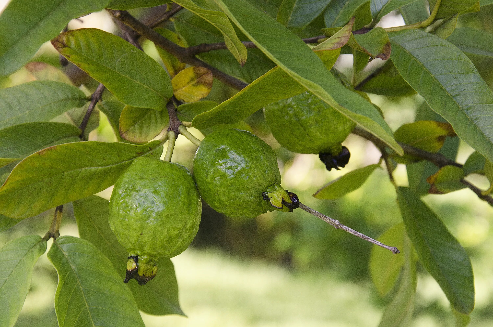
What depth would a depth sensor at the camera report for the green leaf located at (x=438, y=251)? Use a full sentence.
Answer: The green leaf located at (x=438, y=251) sits 391 mm from the camera.
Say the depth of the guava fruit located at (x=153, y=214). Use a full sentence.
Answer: The depth of the guava fruit located at (x=153, y=214) is 274 mm.
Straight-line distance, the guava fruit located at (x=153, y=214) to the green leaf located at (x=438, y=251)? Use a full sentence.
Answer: The straight-line distance between the guava fruit located at (x=153, y=214) and the green leaf located at (x=438, y=251) is 223 mm.
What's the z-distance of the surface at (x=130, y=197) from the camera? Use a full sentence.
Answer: Looking through the camera, the surface at (x=130, y=197) is about 278 mm away.
